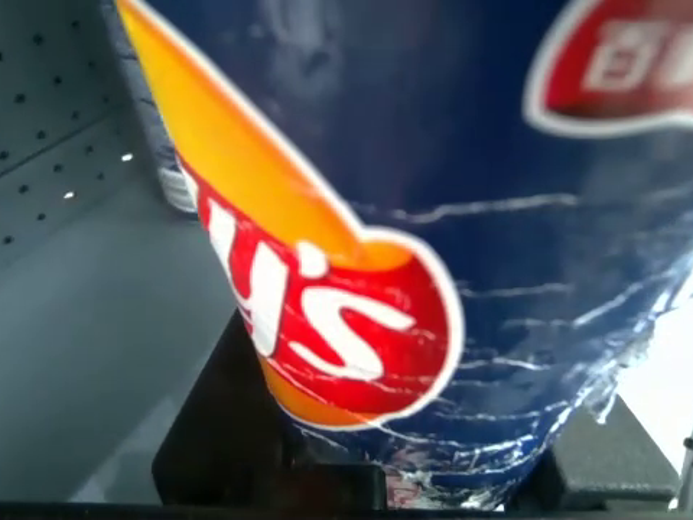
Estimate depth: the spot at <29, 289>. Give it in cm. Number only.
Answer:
31
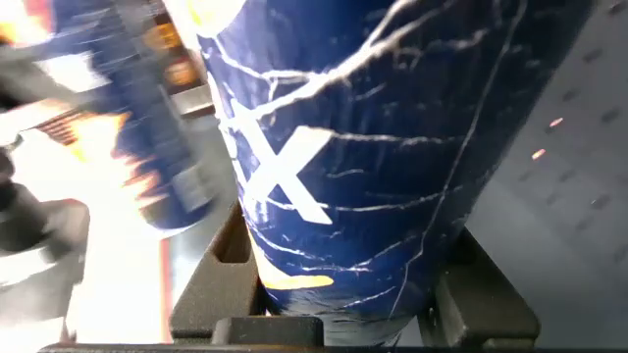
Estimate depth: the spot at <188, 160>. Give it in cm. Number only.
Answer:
20
